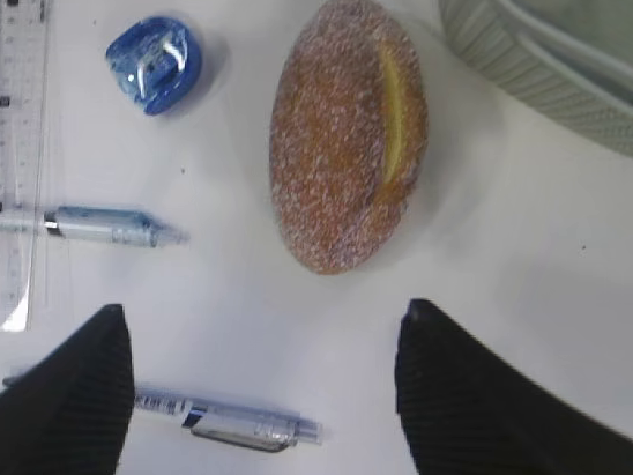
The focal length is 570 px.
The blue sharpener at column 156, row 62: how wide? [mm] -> 41 millimeters wide.
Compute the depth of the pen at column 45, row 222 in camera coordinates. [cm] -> About 26.8 centimeters.
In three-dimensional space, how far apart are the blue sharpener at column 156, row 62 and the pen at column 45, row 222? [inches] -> About 3.6 inches.
